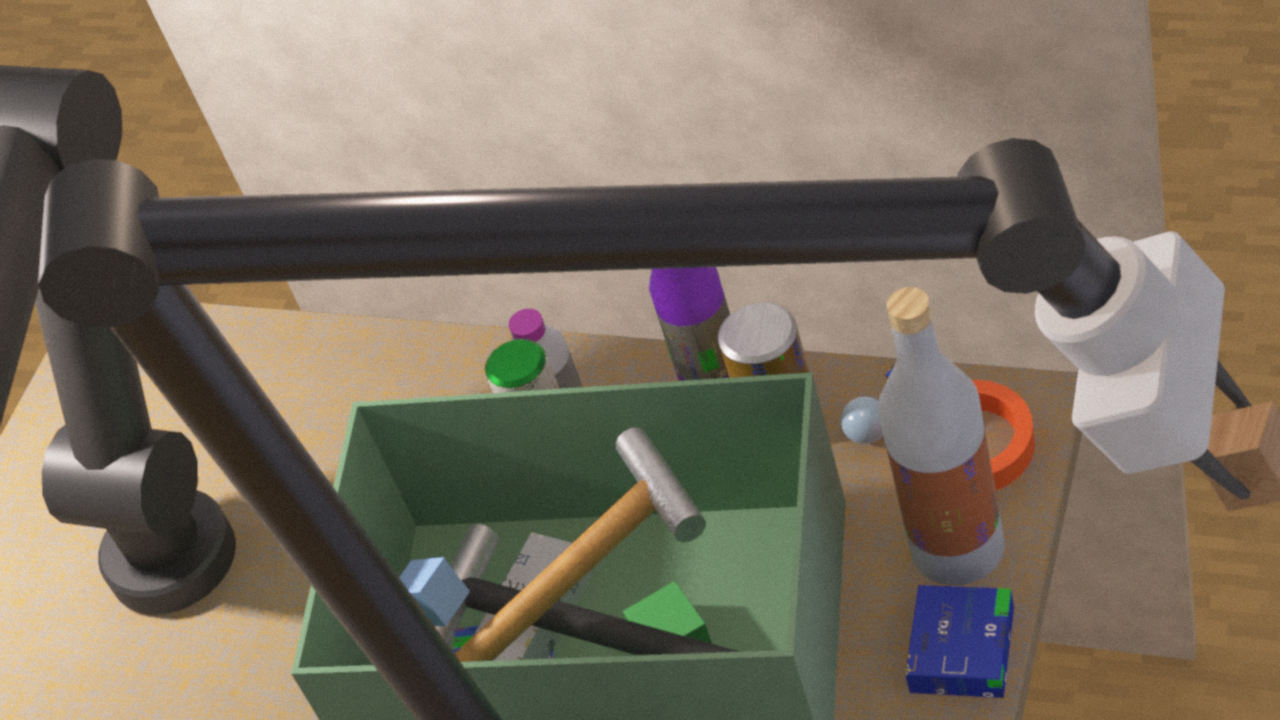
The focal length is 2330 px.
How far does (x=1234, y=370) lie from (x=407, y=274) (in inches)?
82.28

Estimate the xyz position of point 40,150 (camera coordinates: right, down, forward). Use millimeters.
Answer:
(-454, -159, 1768)

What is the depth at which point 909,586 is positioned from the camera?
1875 mm

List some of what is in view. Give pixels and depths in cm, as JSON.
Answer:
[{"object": "hammer", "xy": [595, 544], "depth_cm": 179.8}, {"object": "cube", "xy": [1248, 453], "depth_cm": 139.7}]

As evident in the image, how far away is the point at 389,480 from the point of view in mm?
1965

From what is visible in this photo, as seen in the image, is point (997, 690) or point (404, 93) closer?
point (997, 690)

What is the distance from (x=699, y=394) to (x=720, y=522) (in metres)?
0.156

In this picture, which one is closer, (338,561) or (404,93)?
(338,561)

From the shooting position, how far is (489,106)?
7.842ft

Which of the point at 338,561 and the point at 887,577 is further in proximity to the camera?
the point at 887,577

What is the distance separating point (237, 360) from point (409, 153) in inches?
49.03

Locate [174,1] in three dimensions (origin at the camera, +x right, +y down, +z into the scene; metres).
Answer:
(-0.479, -0.369, 2.400)

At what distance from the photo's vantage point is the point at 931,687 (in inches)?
70.76

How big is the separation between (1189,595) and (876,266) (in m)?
0.621

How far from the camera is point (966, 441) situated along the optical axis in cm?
174.1

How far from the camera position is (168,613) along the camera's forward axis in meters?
2.027

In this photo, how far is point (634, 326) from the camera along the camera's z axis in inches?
102.90

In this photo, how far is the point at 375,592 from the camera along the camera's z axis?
139.6cm
